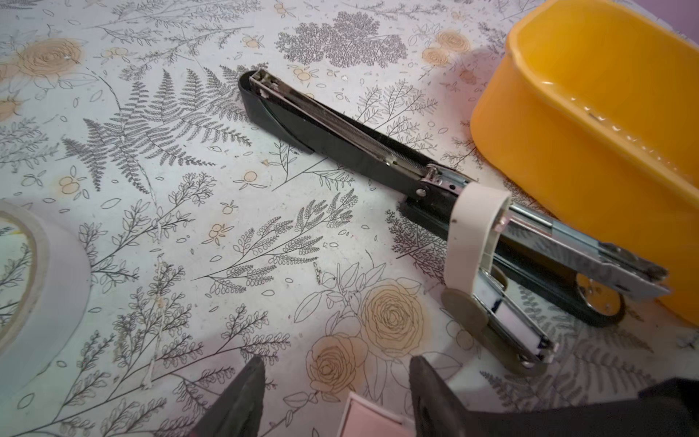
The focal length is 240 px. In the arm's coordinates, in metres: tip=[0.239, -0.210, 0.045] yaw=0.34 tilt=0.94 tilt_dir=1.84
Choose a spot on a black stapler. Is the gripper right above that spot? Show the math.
Black stapler: pixel (340, 132)
Spot straight below the gripper: (330, 368)
Error right in the image: about 0.004 m
Error up in the image: about 0.129 m
Image right, in the arm's axes = (cos(yaw), sin(yaw)) = (cos(0.34), sin(0.34)) = (0.943, 0.333)
Image up, in the arm's axes = (-sin(yaw), cos(yaw)) = (-0.333, 0.943)
Move = error right * image right + error up * image up = 0.004 * (0.943, 0.333) + 0.129 * (-0.333, 0.943) = (-0.039, 0.123) m
Goal = tip + move = (0.239, -0.210) + (-0.039, 0.123) = (0.200, -0.087) m
Length of the move = sqrt((-0.039)^2 + 0.123^2) = 0.129 m
Lined up (within 0.02 m)? 0.129 >= 0.02, so no
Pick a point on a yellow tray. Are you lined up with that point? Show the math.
Yellow tray: pixel (567, 113)
Spot straight below the gripper: (330, 368)
Error right in the image: about 0.127 m
Error up in the image: about 0.117 m
Image right, in the arm's axes = (cos(yaw), sin(yaw)) = (cos(0.34), sin(0.34)) = (0.943, 0.333)
Image up, in the arm's axes = (-sin(yaw), cos(yaw)) = (-0.333, 0.943)
Move = error right * image right + error up * image up = 0.127 * (0.943, 0.333) + 0.117 * (-0.333, 0.943) = (0.081, 0.153) m
Goal = tip + move = (0.239, -0.210) + (0.081, 0.153) = (0.320, -0.057) m
Length of the move = sqrt(0.081^2 + 0.153^2) = 0.173 m
Lined up (within 0.02 m)? 0.173 >= 0.02, so no
